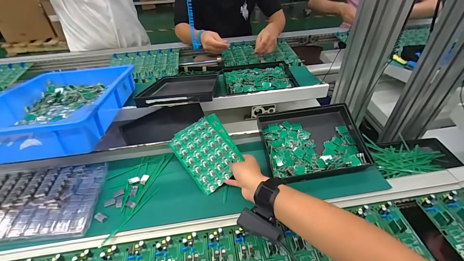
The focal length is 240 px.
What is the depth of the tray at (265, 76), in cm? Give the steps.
Opposite edges: (224, 81), (291, 73)
Real size ≈ 23.1 cm
Apparent size = √((291 − 224)² + (81 − 73)²) = 67 px
Distance = focal length × real size / apparent size = 240 × 23.1 / 67 = 82.7 cm
